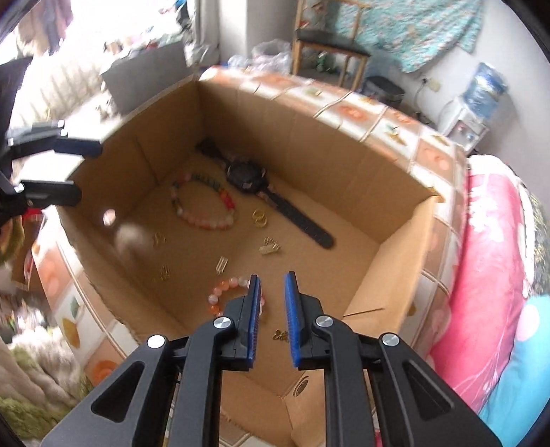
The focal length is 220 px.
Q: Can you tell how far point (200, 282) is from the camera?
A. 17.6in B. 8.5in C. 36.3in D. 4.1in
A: B.
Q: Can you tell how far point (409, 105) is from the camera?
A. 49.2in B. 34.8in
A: A.
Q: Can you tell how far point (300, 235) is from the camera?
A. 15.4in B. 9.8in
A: B.
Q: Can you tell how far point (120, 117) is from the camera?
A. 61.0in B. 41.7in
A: B.
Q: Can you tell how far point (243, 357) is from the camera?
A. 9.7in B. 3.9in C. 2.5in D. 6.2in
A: C.
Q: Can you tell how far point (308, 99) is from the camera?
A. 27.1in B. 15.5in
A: B.
